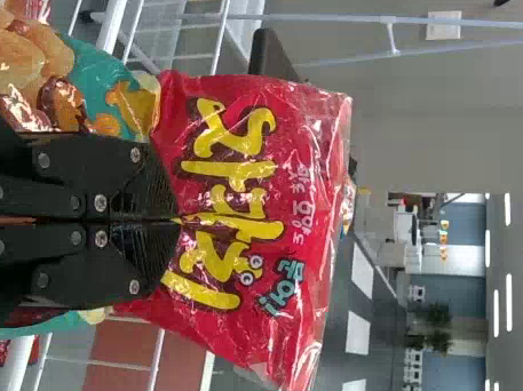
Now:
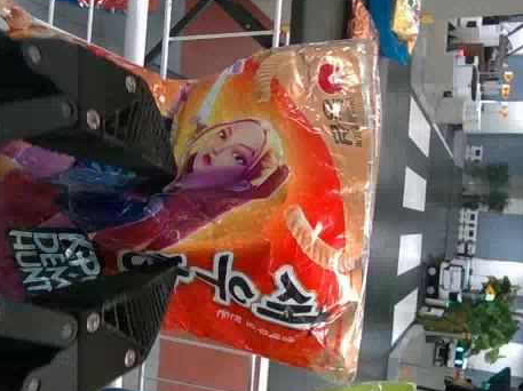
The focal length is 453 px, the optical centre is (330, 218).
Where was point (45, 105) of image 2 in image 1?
on the gripper
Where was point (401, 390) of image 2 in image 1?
out of view
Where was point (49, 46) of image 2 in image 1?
on the gripper
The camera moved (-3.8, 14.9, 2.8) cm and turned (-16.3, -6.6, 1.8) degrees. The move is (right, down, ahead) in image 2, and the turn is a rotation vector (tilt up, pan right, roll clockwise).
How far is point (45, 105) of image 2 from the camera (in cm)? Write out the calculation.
Same point in image 1: it moves with the camera, so can't triangulate
Depth ≈ 10.3 cm
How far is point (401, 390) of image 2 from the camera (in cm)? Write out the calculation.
Same point in image 1: out of view, so can't triangulate
Depth ≈ 24.5 cm
